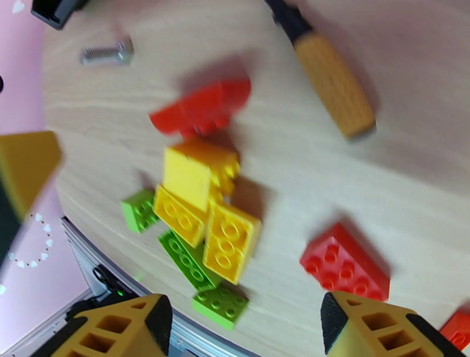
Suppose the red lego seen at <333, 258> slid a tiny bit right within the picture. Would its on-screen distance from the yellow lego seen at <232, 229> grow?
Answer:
yes
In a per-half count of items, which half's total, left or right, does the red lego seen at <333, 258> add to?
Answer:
right
